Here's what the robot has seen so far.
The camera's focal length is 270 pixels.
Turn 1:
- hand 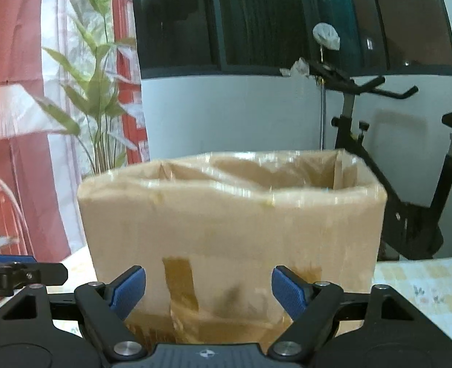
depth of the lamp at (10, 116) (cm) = 43.4
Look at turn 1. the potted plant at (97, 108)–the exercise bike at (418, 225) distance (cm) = 124.9
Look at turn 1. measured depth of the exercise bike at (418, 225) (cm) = 92.8
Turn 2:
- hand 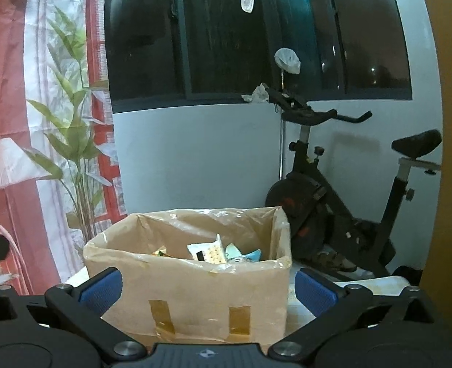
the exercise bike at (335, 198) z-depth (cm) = 127.9
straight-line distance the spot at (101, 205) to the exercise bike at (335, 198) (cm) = 105.9
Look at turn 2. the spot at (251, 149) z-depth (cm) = 167.8
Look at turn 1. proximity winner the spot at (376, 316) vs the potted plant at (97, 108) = spot at (376, 316)
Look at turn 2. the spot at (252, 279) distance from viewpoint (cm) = 30.4
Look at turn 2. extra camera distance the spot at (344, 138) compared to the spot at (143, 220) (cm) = 89.9
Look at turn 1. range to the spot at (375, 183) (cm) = 19.1
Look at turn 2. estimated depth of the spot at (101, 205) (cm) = 86.1
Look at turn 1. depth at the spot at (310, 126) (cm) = 159.2
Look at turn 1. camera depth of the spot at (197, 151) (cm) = 126.9
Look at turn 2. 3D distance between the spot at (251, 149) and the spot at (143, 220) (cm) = 122.5
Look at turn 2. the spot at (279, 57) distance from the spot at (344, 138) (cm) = 70.7
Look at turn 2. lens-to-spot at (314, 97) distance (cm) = 166.4
